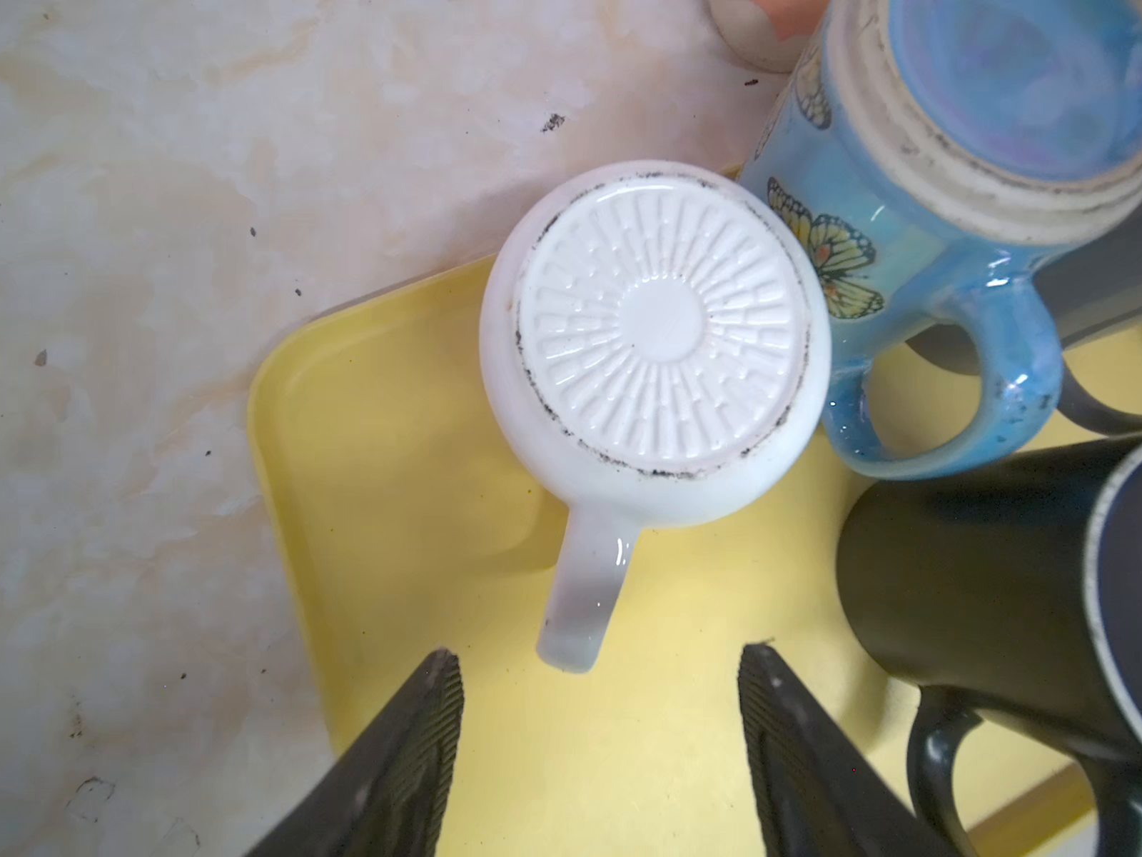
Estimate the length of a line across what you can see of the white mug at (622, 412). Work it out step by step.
Real size ≈ 8.2 cm
Edges: (506, 436), (829, 371)
Apparent size = √((829 − 506)² + (436 − 371)²) = 329 px
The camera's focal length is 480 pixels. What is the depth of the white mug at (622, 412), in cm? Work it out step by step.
Distance = focal length × real size ÷ apparent size = 480 × 8.2 ÷ 329 = 12.0 cm
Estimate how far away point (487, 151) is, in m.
0.225
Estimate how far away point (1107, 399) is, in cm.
21.5
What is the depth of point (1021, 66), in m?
0.110
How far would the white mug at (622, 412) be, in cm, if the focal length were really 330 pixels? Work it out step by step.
Distance = focal length × real size ÷ apparent size = 330 × 8.2 ÷ 329 = 8.2 cm
